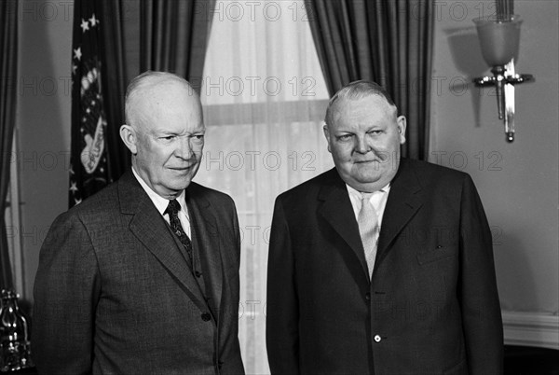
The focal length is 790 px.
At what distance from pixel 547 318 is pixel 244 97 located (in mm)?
1906

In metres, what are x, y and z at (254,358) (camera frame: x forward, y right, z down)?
(4.30, -0.13, 0.93)

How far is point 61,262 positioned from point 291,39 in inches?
87.3

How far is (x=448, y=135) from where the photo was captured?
4.00m

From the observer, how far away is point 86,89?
13.7ft

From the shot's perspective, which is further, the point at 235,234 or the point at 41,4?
the point at 41,4

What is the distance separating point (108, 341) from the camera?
7.95ft

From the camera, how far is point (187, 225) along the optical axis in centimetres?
258

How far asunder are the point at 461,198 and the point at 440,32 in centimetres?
154

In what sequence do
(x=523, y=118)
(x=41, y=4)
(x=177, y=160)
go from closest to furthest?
(x=177, y=160)
(x=523, y=118)
(x=41, y=4)

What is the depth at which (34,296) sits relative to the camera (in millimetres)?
2473

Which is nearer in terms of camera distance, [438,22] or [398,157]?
[398,157]

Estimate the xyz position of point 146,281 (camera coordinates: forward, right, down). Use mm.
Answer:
(2432, -407, 287)

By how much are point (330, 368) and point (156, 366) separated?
625 millimetres

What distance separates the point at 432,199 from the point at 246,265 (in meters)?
1.76

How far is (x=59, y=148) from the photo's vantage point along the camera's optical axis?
4.68 meters

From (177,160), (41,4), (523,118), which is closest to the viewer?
(177,160)

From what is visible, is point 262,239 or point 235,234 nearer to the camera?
point 235,234

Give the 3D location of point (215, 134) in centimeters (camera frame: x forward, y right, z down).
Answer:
(432, -35, -29)

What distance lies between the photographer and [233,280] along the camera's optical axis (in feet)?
8.79

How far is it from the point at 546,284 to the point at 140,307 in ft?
7.34

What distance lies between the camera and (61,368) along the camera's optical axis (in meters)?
2.47

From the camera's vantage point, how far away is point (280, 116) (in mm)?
4230
